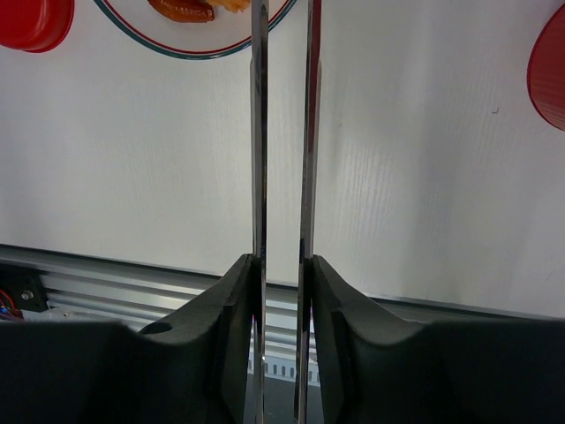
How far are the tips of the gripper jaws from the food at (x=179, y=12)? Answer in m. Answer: 0.218 metres
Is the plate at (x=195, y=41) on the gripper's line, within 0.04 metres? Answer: no
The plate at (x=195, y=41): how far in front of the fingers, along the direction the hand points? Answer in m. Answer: 0.196 metres
